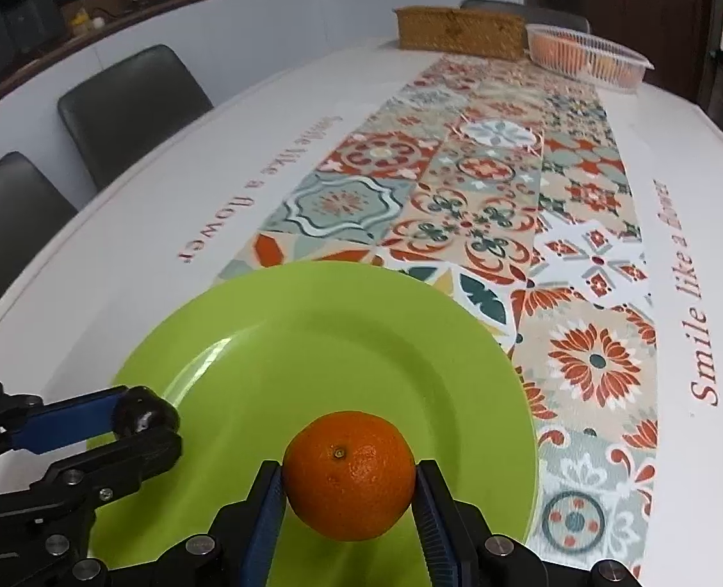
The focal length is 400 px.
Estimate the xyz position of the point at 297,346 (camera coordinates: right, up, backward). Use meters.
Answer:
(-0.034, -0.028, -0.207)

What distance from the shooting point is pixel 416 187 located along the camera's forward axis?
12.46 inches

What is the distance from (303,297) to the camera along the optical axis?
0.219 meters

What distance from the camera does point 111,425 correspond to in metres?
0.135

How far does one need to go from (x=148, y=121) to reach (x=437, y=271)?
912mm

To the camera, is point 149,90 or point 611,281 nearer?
point 611,281

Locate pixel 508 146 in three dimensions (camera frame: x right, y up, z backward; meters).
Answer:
(0.148, 0.155, -0.364)

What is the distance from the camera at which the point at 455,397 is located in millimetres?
169

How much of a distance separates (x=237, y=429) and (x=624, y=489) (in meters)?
0.193

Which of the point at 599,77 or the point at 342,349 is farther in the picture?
the point at 599,77

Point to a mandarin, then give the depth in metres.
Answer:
(349,484), 0.096 metres

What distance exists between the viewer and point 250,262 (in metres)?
0.273

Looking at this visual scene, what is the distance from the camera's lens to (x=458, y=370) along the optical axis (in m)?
0.176

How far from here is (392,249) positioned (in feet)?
0.865

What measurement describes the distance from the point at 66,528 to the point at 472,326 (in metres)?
0.182

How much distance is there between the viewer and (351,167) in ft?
1.155

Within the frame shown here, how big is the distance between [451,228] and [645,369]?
0.525ft

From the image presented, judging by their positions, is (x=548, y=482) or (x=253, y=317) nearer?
(x=548, y=482)
